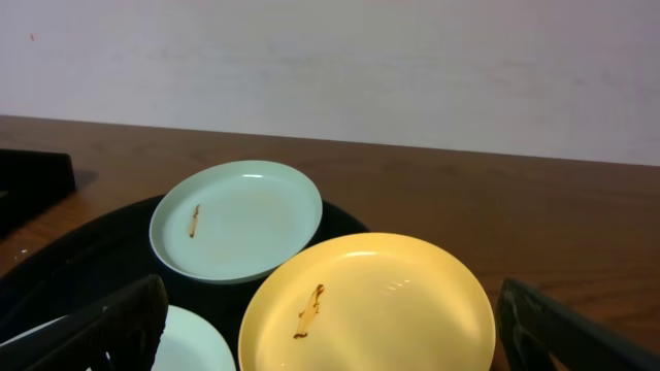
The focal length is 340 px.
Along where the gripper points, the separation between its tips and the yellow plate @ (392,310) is 5.4 in.
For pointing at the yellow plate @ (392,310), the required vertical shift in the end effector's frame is down.
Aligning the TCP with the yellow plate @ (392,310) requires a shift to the right.
